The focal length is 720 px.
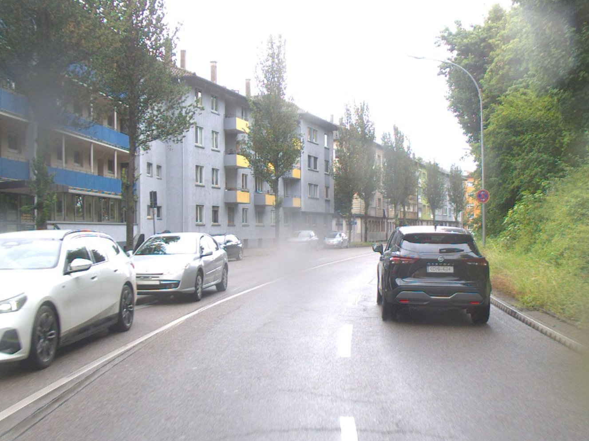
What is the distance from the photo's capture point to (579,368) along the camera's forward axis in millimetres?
8501

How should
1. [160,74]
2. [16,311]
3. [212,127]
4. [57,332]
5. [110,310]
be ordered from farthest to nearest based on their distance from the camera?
1. [212,127]
2. [160,74]
3. [110,310]
4. [57,332]
5. [16,311]

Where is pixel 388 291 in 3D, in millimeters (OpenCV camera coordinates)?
(1538, 1113, 11687)

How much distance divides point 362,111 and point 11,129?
52.2 metres

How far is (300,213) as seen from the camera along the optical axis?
2770 inches

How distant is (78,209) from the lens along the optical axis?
3956 cm

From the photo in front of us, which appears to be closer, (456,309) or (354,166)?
(456,309)

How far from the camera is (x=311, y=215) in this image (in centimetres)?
7312

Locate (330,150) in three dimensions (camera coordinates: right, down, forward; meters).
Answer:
(3.94, -7.36, 78.95)

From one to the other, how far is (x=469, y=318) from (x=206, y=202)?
140 ft

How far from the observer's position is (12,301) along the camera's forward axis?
7524 millimetres

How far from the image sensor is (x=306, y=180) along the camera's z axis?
71.0m

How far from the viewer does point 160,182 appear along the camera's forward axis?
48.7 meters

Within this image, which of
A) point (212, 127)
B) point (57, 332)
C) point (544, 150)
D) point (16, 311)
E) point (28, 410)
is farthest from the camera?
point (212, 127)

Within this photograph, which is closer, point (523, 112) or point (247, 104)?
point (523, 112)

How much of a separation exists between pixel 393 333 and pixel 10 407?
595 cm

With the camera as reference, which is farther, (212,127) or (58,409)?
(212,127)

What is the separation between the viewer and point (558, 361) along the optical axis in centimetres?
892

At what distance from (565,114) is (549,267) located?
31.5ft

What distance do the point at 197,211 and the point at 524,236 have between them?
31607 millimetres

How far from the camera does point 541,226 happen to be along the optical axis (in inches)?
882

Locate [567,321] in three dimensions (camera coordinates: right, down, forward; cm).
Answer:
(438, 155, 1144)

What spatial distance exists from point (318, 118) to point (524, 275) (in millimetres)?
64563
